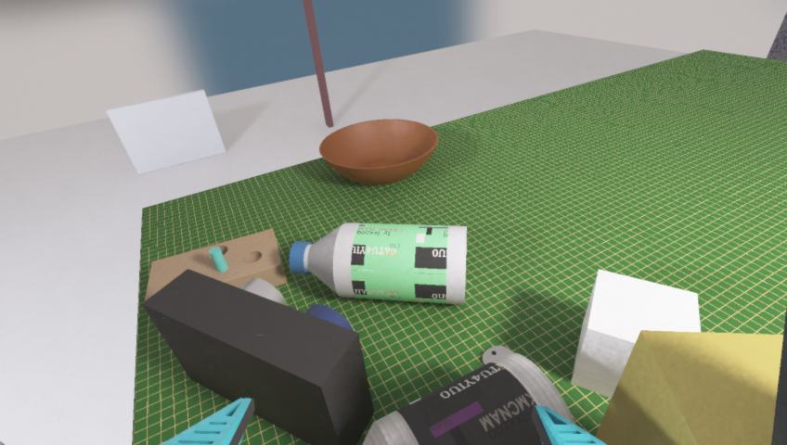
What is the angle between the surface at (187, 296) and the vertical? around 90 degrees
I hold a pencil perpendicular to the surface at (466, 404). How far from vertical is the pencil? around 9 degrees
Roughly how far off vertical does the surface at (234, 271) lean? around 90 degrees
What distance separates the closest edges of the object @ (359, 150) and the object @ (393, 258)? around 11.9 cm
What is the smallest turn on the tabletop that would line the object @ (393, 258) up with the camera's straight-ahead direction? around 78 degrees
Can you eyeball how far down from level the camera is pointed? around 35 degrees
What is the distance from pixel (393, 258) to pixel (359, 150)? around 31.9 cm
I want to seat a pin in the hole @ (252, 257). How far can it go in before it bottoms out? around 0.7 cm
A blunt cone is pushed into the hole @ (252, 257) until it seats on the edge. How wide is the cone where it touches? around 1.9 cm
